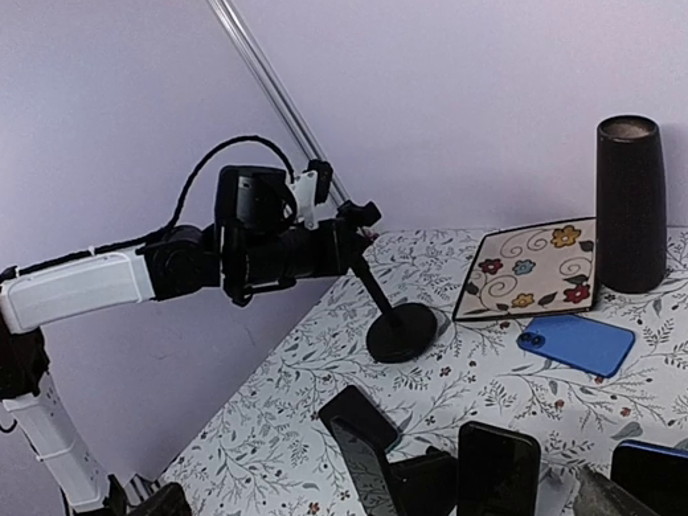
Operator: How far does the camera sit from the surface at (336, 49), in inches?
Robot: 30.0
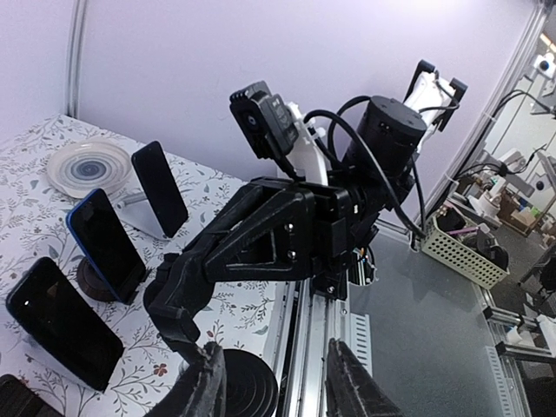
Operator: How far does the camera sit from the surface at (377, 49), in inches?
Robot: 21.0
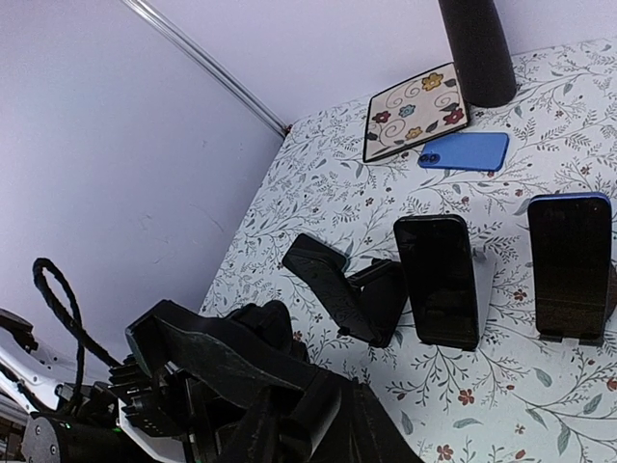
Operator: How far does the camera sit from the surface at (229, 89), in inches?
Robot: 34.5
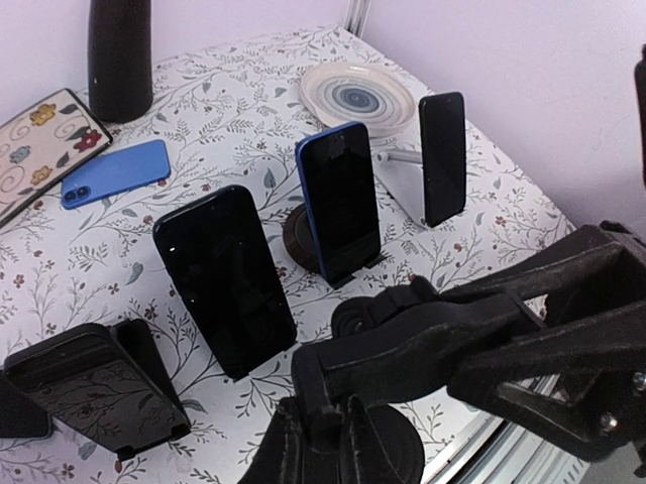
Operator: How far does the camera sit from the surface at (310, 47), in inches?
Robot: 23.8
